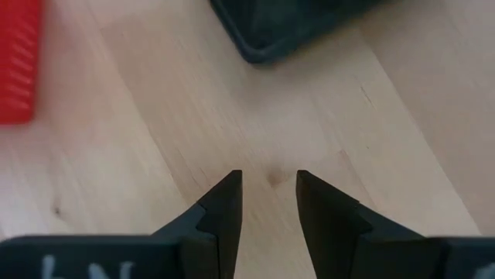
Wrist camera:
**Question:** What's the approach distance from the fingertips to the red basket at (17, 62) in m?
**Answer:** Approximately 0.039 m.

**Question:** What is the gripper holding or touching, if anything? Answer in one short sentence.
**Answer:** The gripper isn't holding anything.

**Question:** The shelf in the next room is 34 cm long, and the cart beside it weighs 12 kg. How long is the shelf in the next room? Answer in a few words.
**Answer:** 34 cm long

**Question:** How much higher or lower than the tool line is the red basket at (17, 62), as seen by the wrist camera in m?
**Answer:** 0.048 m up.

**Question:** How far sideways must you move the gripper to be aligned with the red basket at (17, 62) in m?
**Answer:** 0.130 m to the left.

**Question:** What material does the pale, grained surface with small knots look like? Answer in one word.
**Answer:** Wood

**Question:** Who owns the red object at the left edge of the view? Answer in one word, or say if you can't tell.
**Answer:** Unknown

